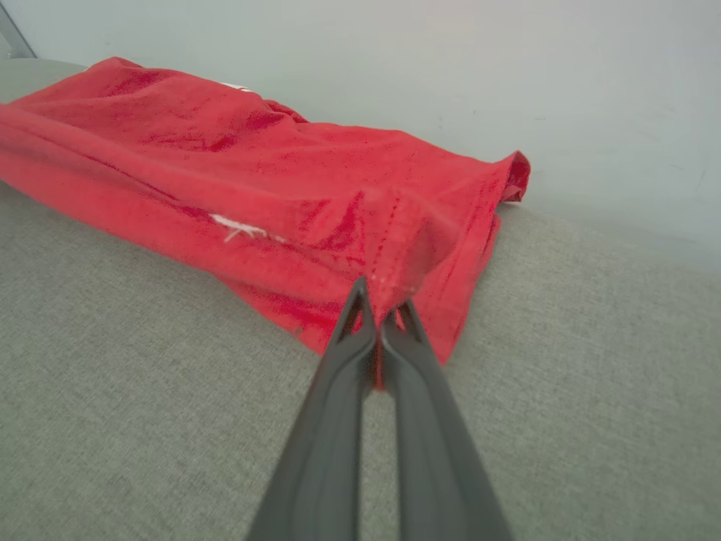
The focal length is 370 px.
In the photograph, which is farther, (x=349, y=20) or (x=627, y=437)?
(x=349, y=20)

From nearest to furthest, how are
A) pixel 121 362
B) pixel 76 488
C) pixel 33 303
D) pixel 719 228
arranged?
pixel 76 488
pixel 121 362
pixel 33 303
pixel 719 228

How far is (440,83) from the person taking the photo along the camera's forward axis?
15.86 inches

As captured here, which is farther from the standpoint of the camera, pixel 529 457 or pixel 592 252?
pixel 592 252

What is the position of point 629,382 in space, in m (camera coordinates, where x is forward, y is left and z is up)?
(0.181, -0.139, -0.058)

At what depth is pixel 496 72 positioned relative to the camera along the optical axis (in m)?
0.365

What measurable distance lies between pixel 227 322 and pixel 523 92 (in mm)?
359

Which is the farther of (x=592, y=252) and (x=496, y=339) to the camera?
(x=592, y=252)

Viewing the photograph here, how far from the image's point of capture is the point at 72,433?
0.565 ft

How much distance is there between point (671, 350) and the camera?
0.632 ft

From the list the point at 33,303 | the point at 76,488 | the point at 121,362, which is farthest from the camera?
the point at 33,303

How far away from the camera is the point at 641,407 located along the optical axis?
0.566 feet

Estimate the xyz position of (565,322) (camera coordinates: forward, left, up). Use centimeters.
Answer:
(20.4, -11.7, -3.0)

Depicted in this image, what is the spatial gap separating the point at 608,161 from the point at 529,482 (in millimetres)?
352

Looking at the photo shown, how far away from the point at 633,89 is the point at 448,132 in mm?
190

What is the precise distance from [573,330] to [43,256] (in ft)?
1.091

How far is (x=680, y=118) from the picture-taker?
12.19 inches

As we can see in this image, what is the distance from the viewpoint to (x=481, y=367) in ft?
0.611

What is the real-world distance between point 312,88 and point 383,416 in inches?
18.04

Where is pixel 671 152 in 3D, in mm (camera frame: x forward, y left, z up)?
(332, -301, 114)

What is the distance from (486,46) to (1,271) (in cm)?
43.6

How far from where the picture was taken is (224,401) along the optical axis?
0.178m

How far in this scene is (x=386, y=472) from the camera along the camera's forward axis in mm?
157
